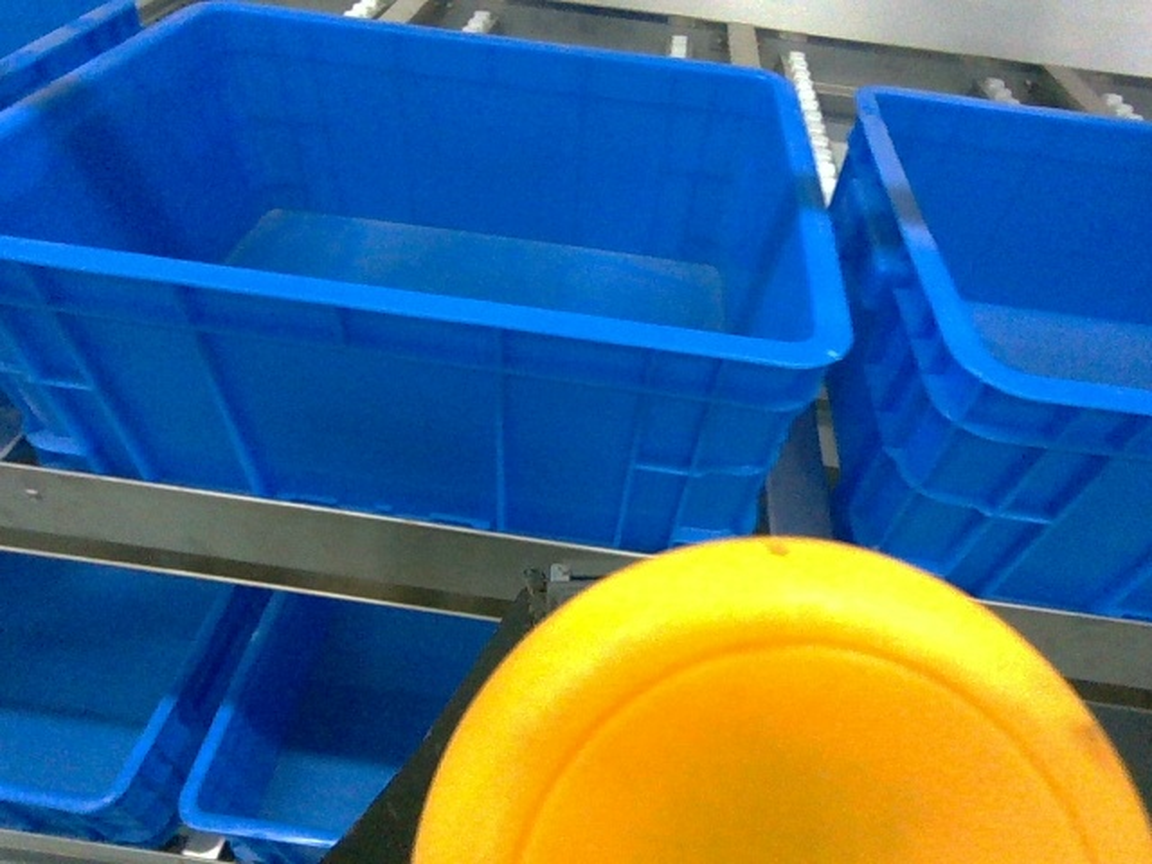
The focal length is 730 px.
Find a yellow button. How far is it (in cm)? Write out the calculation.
Position in the image: (792, 722)
Endpoints: (474, 700), (1080, 700)
Size in the image = 1080 - 474 = 606 px
Actual size ≈ 6.1 cm
Distance from the camera = focal length · actual size / size in the image = 730 · 6.1 / 606 = 7.3 cm
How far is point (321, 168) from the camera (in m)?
0.580
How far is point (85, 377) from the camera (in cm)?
33.6
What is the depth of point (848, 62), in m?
1.029
